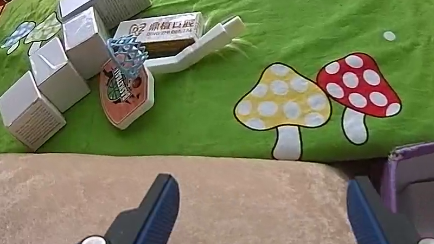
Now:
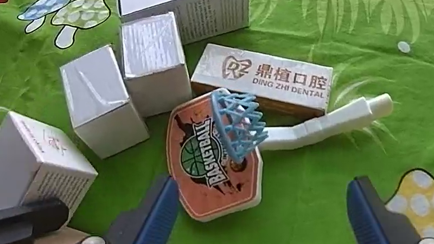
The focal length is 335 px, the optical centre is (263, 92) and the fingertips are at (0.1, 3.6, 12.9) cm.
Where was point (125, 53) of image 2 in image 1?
[65, 39]
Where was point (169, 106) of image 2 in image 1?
[99, 66]
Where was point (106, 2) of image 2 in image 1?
[58, 19]
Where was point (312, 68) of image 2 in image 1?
[185, 16]
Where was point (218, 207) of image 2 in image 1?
[127, 112]
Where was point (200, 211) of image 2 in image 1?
[118, 119]
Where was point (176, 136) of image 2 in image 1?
[104, 81]
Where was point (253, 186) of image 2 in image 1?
[145, 92]
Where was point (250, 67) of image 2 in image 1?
[145, 27]
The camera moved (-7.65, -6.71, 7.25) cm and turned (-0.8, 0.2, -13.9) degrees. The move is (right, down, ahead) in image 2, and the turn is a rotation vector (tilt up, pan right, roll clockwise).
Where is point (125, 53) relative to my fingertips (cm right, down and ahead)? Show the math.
Match in image 1: (65, 39)
Lens distortion: too large to triangulate
Depth by eye ≈ 16.9 cm
Right of the camera ≈ -7.5 cm
Down from the camera ≈ -2.1 cm
From the fingertips = (right, down, depth) - fingertips = (-7.5, -2.1, 16.9) - (0.1, 3.6, 12.9) = (-7.6, -5.7, 4.0) cm
Is that point where the fingertips would close? no
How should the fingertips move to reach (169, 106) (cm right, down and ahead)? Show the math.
Match in image 1: (99, 66)
Lens distortion: too large to triangulate
Depth by eye ≈ 18.8 cm
Right of the camera = (x - centre x) · depth / focal length = (169 - 263) · 18.8 / 335 = -5.3 cm
Down from the camera = (y - centre y) · depth / focal length = (106 - 92) · 18.8 / 335 = 0.8 cm
From the fingertips = (right, down, depth) - fingertips = (-5.3, 0.8, 18.8) - (0.1, 3.6, 12.9) = (-5.4, -2.8, 5.9) cm
Is that point where the fingertips would close? no
